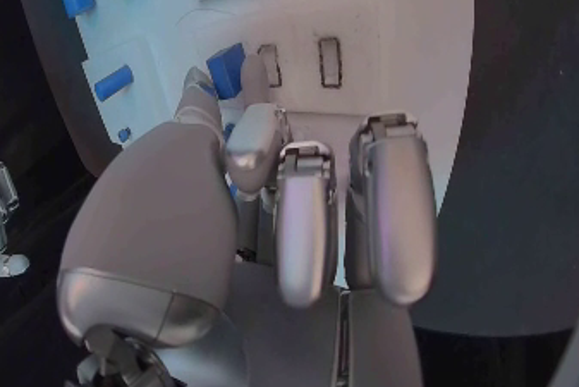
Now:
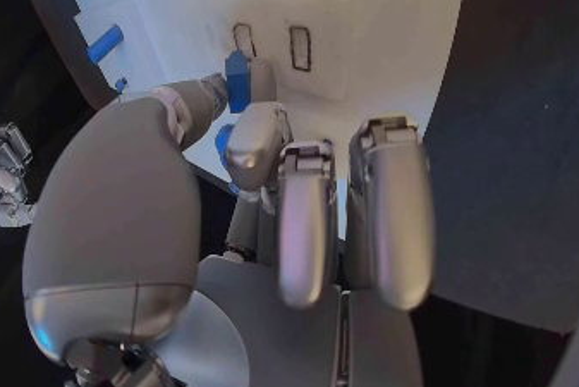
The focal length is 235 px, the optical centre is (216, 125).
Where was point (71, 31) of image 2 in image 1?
[76, 80]
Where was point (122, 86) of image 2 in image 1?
[126, 136]
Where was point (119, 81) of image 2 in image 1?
[122, 132]
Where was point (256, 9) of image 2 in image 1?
[283, 27]
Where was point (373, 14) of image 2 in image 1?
[398, 15]
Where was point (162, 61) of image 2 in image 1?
[173, 106]
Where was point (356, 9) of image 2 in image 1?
[382, 13]
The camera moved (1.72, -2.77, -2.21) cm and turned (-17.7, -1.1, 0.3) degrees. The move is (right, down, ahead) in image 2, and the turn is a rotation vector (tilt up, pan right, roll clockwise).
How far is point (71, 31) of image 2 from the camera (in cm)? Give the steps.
In image 1: (76, 80)
Lens distortion: too large to triangulate
Depth ≈ 32.4 cm
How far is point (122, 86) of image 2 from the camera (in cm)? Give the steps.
In image 1: (126, 136)
Lens distortion: too large to triangulate
Depth ≈ 28.3 cm
